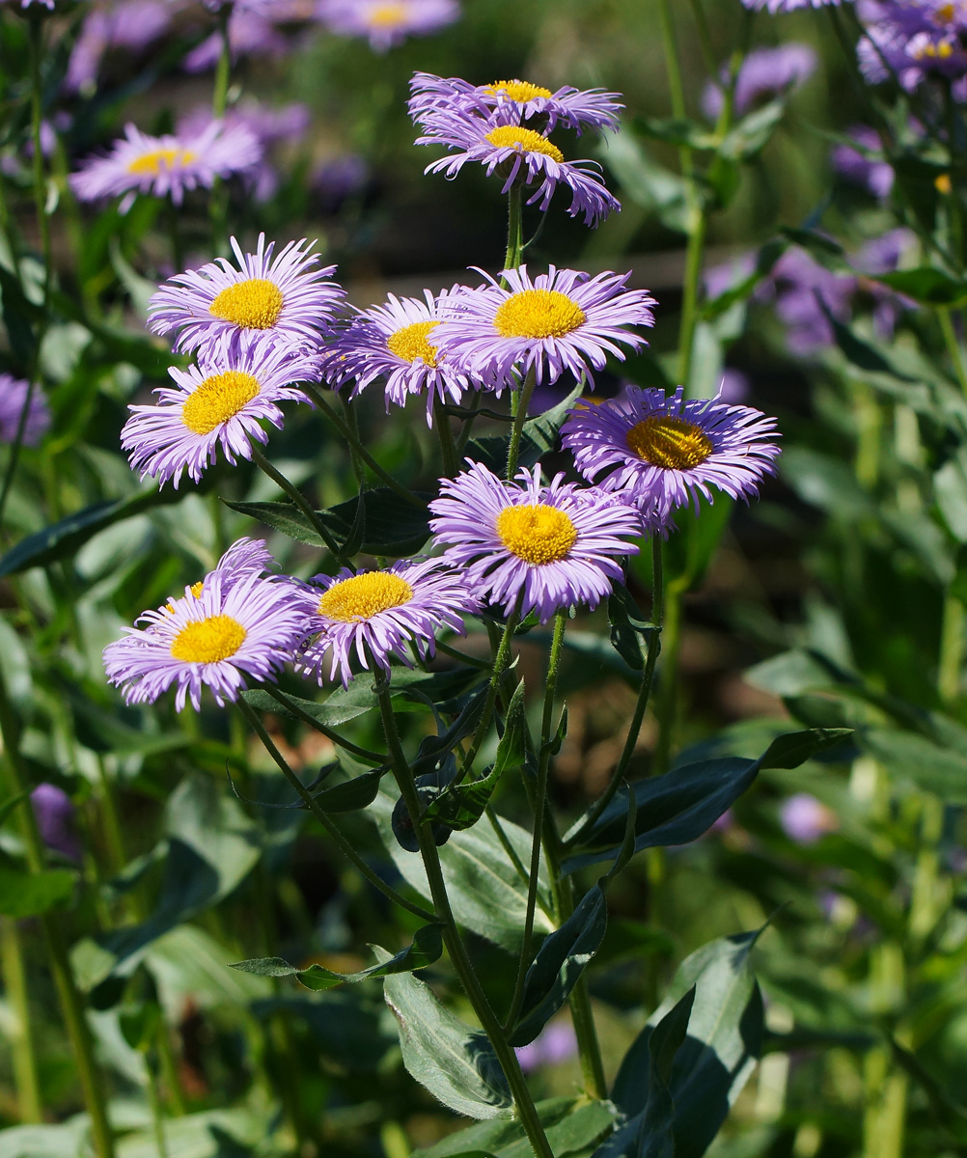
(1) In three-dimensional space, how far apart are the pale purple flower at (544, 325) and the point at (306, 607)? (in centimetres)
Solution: 6.5
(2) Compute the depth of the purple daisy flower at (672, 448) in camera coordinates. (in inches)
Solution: 12.6
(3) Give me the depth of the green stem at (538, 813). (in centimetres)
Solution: 32.0
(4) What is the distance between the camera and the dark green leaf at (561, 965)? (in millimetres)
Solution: 325
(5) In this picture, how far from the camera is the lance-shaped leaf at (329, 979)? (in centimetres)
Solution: 31.7
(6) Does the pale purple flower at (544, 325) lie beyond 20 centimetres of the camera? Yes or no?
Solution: yes
